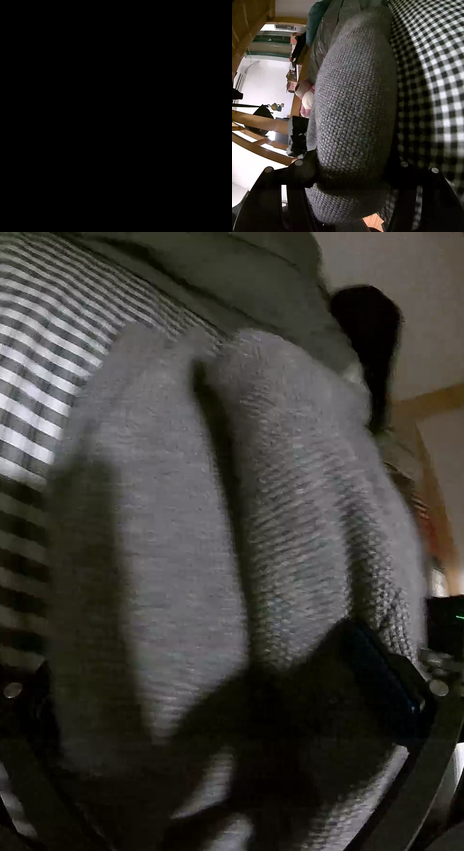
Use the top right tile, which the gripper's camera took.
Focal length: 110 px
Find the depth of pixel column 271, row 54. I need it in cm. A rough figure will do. Approx. 155 cm.
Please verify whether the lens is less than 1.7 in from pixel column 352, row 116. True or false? False.
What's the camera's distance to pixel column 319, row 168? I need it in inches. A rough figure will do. Approx. 3 in.
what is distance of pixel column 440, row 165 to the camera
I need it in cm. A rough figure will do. Approx. 7 cm.
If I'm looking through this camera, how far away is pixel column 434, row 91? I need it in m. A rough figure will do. Approx. 0.08 m.
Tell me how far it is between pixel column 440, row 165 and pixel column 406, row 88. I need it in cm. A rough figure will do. Approx. 10 cm.
